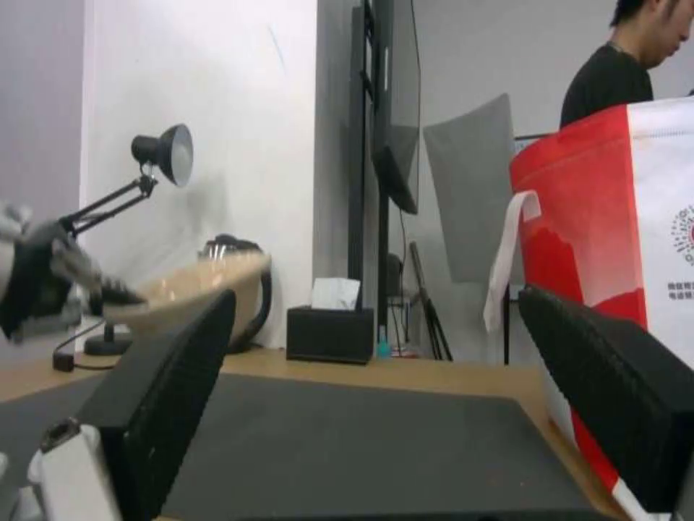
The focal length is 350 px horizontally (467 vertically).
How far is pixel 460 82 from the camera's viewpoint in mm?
3081

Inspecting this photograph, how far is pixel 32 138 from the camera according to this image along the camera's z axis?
1.025 m

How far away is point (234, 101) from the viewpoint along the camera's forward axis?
1025 mm

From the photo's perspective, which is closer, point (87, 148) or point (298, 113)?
point (298, 113)

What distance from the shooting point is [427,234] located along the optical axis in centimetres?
310.0

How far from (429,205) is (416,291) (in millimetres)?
577

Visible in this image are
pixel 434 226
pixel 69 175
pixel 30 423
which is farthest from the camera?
pixel 434 226

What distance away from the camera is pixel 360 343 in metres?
0.815

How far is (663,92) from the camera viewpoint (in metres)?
2.444

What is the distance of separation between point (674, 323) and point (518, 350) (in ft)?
8.861

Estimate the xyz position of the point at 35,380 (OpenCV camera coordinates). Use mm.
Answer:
(-569, 158, 635)

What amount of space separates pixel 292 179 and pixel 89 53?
811 millimetres

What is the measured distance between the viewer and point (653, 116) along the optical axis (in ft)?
0.978

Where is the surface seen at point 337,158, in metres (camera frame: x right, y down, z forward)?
(-0.037, -0.253, 1.125)

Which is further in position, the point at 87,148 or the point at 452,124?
the point at 452,124

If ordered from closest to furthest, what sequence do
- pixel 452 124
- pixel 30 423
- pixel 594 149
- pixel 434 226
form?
1. pixel 594 149
2. pixel 30 423
3. pixel 452 124
4. pixel 434 226

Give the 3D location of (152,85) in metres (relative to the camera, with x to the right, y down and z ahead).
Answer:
(-0.618, -0.422, 1.098)

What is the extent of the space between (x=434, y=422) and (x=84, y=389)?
1.891 feet

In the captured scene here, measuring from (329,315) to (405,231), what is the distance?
2396 mm

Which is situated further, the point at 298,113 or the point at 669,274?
the point at 298,113

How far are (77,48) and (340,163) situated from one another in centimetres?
89.8

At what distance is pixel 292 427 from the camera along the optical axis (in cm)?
46.7

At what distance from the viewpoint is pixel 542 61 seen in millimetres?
2886
